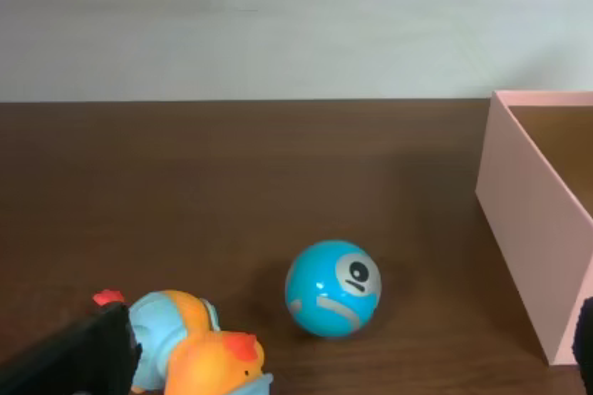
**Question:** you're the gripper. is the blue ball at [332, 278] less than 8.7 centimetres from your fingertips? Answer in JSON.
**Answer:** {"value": false}

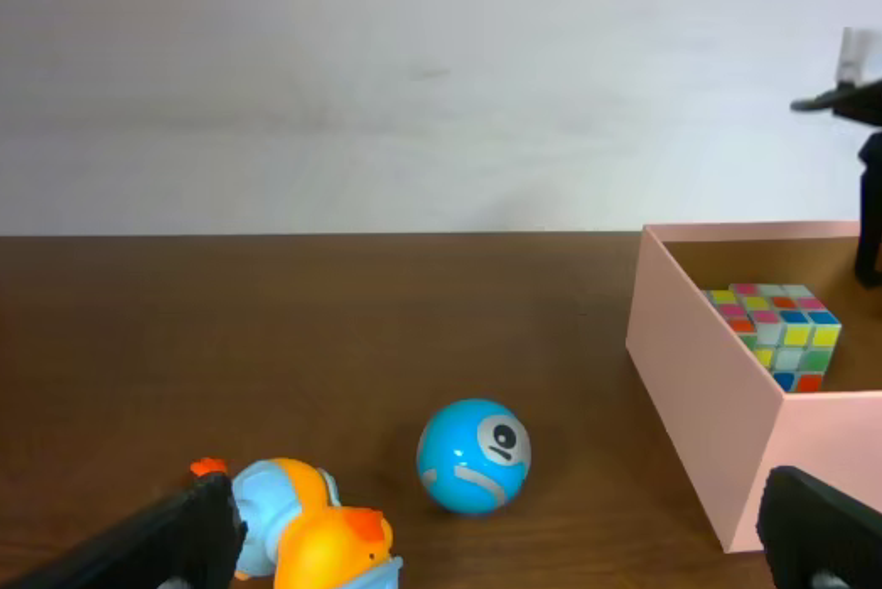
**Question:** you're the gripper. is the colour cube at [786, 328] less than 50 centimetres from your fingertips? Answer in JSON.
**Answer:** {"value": true}

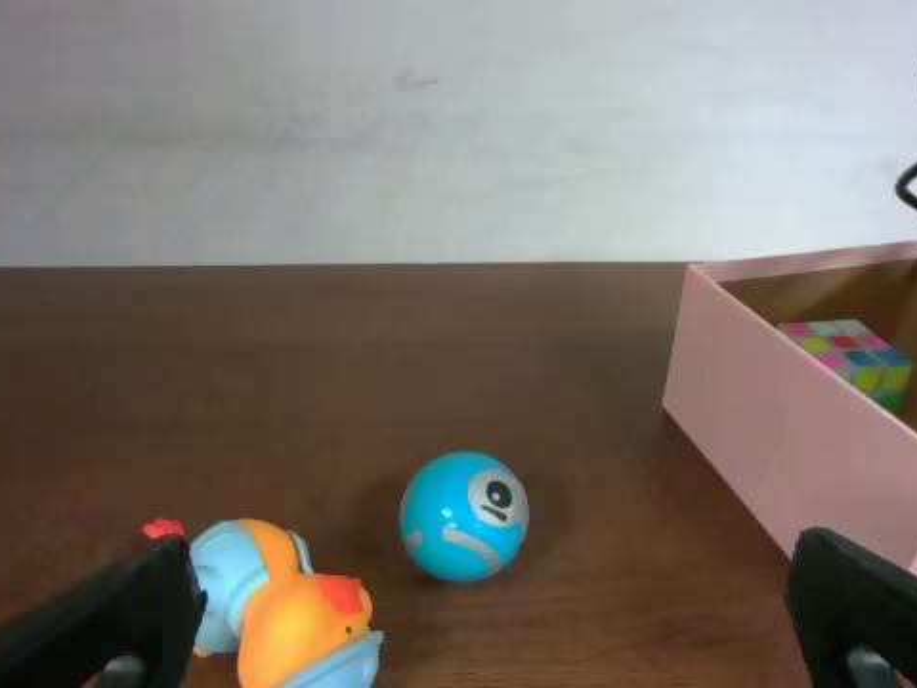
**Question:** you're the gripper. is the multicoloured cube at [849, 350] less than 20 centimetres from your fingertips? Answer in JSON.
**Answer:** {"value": false}

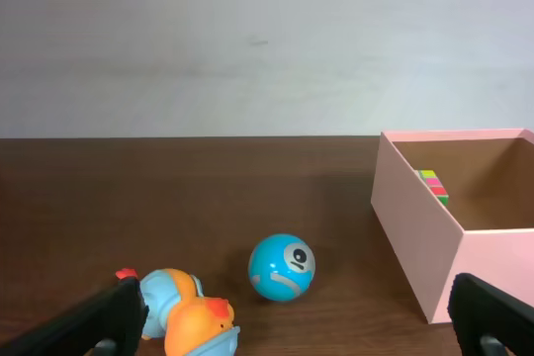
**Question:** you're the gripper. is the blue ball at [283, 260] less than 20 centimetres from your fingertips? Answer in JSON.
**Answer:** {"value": true}

